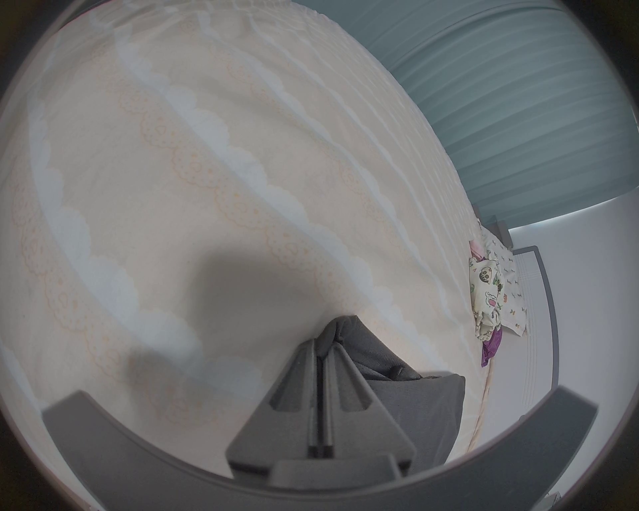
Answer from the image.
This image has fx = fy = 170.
**What's the range from the camera to the surface at x=310, y=229 in cm?**
8.9 centimeters.

**What's the range from the camera to the surface at x=444, y=239 in cm?**
24.7 centimeters.

**What's the range from the camera to the surface at x=297, y=315 in cm?**
7.6 centimeters.

